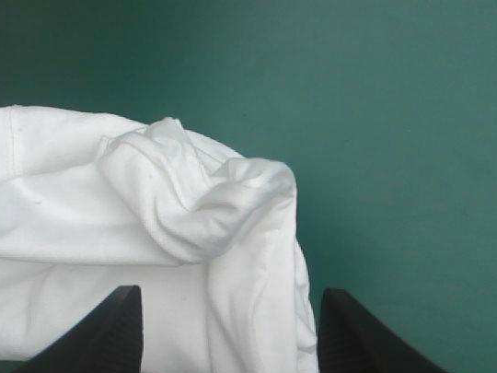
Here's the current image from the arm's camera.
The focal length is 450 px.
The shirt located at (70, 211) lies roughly 10.9 cm from the fingertips.
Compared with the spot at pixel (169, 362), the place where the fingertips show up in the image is higher.
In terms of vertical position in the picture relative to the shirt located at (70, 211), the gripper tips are further down.
